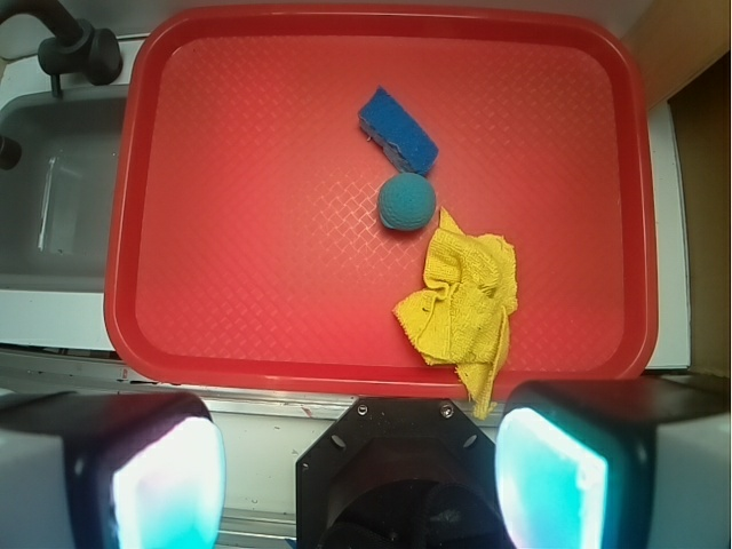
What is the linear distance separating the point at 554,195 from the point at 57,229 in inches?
16.05

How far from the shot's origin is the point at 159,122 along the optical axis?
0.30 m

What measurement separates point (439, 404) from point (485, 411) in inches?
1.21

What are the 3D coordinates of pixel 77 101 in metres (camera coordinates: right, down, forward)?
(-0.244, -0.161, 0.317)

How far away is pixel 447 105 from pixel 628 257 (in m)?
0.18

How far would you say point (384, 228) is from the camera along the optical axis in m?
0.28

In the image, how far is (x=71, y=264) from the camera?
0.996 feet

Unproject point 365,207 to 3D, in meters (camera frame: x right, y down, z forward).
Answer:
(0.013, -0.055, 0.287)

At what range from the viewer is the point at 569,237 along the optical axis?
27.8 cm

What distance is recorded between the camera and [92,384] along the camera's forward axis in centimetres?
28.9

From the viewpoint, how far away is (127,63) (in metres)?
0.32

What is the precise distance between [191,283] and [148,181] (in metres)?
0.09

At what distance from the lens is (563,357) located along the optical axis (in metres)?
0.27

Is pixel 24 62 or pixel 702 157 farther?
pixel 24 62

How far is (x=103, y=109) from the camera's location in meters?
0.32

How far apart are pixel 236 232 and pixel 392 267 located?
123 millimetres

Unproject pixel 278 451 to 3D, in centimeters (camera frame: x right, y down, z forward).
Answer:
(-5.1, 12.6, 27.4)

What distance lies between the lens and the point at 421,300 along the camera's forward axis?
10.21 inches

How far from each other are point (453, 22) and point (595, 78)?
125 mm
